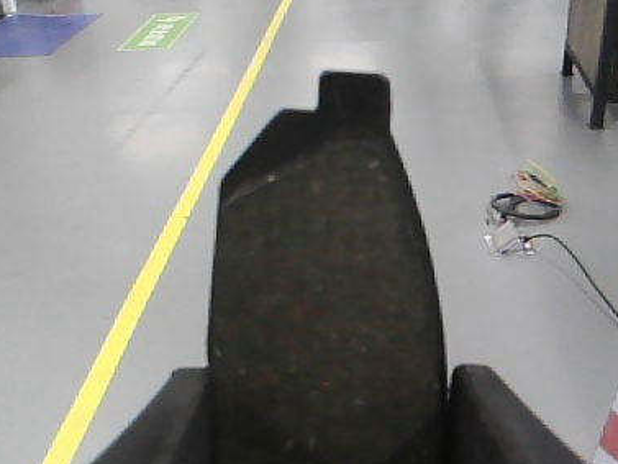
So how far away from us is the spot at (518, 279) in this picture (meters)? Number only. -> 2.02
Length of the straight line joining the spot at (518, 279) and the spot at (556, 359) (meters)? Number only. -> 0.32
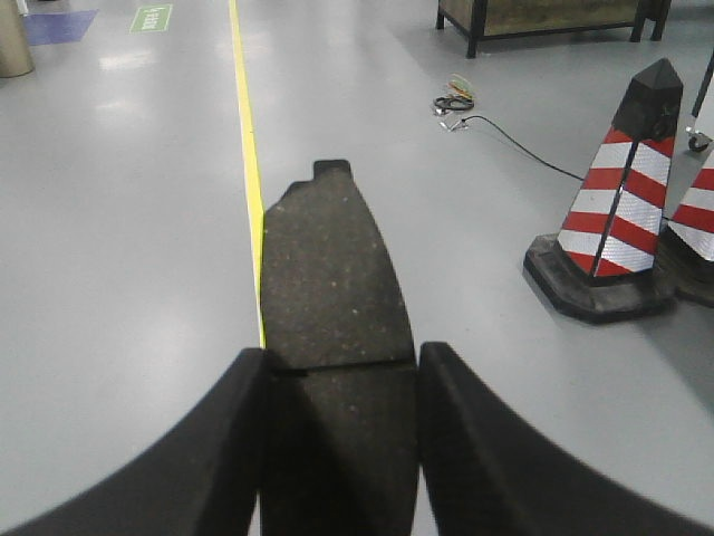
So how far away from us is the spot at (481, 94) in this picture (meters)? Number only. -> 2.80
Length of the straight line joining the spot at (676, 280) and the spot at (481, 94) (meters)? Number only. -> 1.52
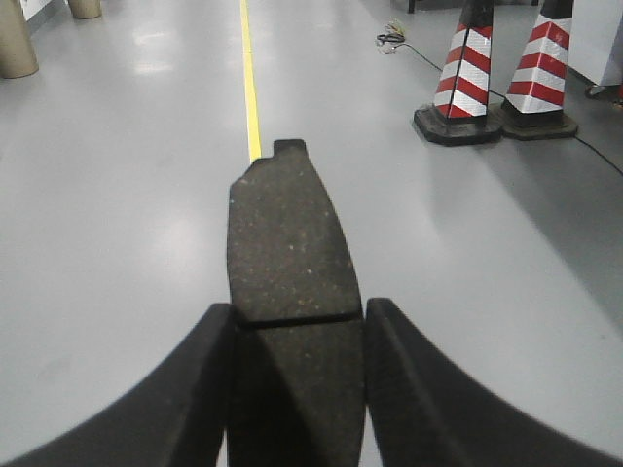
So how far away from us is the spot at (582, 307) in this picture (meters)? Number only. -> 1.42
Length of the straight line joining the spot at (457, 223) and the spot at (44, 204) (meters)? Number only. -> 1.62
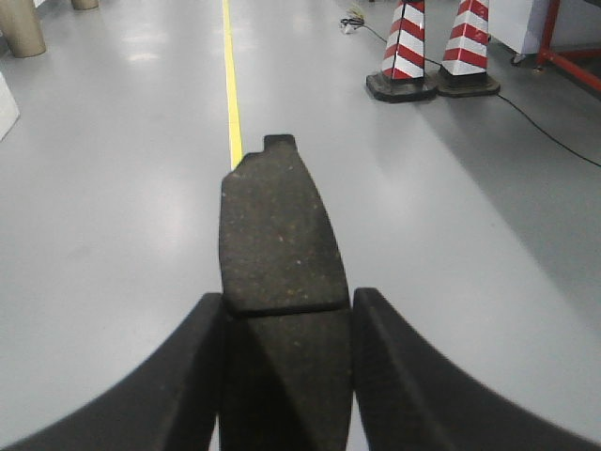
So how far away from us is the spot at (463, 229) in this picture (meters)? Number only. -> 1.70
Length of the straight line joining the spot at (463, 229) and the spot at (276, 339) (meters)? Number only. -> 1.70
